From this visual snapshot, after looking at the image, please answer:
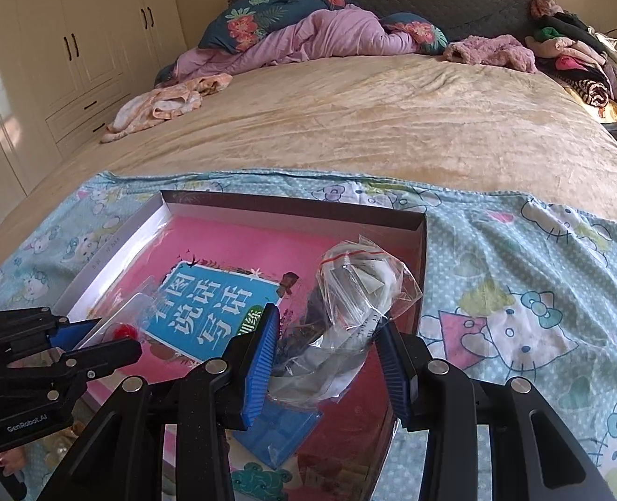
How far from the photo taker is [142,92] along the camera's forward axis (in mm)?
1912

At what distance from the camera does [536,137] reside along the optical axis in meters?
0.367

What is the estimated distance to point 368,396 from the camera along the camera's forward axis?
0.507ft

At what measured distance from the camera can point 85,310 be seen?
0.755ft

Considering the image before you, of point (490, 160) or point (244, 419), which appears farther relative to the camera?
point (490, 160)

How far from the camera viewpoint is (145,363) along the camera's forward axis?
0.189 metres

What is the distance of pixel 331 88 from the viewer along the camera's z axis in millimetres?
666

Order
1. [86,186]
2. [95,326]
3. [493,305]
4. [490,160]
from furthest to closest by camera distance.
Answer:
1. [86,186]
2. [490,160]
3. [493,305]
4. [95,326]

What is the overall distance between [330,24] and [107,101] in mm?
1837

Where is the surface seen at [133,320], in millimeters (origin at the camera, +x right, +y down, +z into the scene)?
(-105, 42, 145)

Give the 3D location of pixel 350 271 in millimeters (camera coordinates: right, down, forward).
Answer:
(15, 8, 102)

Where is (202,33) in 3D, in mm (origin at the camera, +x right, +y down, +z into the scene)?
(-1033, -1996, 1971)

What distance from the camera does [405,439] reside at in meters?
0.134

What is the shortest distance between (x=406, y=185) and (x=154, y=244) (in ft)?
0.958

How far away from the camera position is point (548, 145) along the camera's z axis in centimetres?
34.4

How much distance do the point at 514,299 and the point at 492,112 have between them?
0.476m

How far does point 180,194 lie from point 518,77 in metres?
1.112

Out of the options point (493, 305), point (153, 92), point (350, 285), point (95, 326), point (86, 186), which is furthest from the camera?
point (153, 92)

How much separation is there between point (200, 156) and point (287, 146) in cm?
16.0

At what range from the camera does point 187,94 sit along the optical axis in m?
0.843

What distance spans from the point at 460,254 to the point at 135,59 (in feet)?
8.929

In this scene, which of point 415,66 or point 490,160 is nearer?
point 490,160

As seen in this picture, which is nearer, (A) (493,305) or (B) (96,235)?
(A) (493,305)
